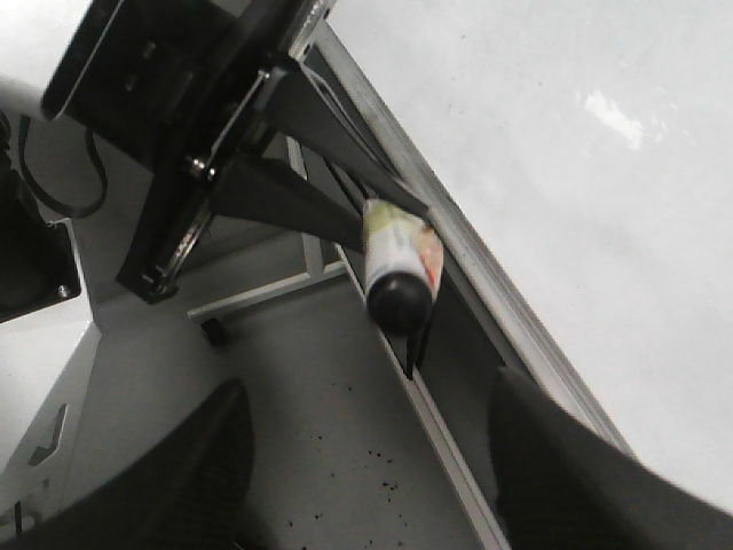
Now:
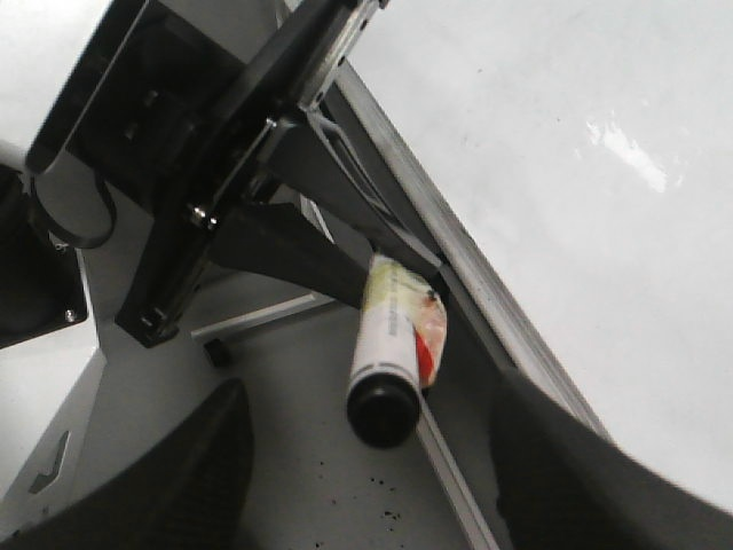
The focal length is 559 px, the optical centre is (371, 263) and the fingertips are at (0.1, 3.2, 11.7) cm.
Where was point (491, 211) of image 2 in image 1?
[476, 175]
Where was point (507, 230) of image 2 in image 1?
[492, 194]
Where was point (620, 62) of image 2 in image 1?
[599, 24]
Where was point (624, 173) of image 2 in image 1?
[605, 134]
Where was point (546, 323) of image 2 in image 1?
[530, 286]
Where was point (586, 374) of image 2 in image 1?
[570, 335]
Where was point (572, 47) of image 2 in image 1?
[552, 10]
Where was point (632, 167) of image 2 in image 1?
[612, 128]
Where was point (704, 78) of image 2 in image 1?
[681, 38]
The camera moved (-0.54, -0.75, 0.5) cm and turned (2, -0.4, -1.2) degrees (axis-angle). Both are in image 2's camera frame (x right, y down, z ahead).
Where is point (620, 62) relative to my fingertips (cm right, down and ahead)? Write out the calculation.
Same point in image 1: (599, 24)
Lens distortion: small
Corrected for the turn = (599, 24) rotated by (-2, 0.4, 1.2) degrees = (605, 51)
Parallax in x = 605 − 620 = -15 px
Pixels from centre = 605 − 371 = 234 px
Depth = (focal length × move right − pixels from centre × move ahead) / parallax = (559 × (-0.54) − 234 × 0.5) / (-15) = (-301.86 − 117) / (-15) = -418.86 / (-15) = 27.9 cm
Right of the camera ≈ 12.3 cm
Down from the camera ≈ -9.9 cm
From the fingertips = (right, down, depth) − fingertips = (12.3, -9.9, 27.9) − (0.1, 3.2, 11.7) = (12.2, -13.1, 16.2) cm
If I closed now, would that point be between the fingertips? no
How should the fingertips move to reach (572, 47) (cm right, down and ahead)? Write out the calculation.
Same point in image 1: (552, 10)
Lens distortion: small
Corrected for the turn = (552, 10) rotated by (-2, 0.4, 1.2) degrees = (559, 36)
Parallax in x = 559 − 572 = -13 px
Pixels from centre = 559 − 371 = 188 px
Depth = (focal length × move right − pixels from centre × move ahead) / parallax = (559 × (-0.54) − 188 × 0.5) / (-13) = (-301.86 − 94) / (-13) = -395.86 / (-13) = 30.5 cm
Right of the camera ≈ 10.8 cm
Down from the camera ≈ -11.6 cm
From the fingertips = (right, down, depth) − fingertips = (10.8, -11.6, 30.5) − (0.1, 3.2, 11.7) = (10.7, -14.8, 18.8) cm
If I closed now, would that point be between the fingertips? no
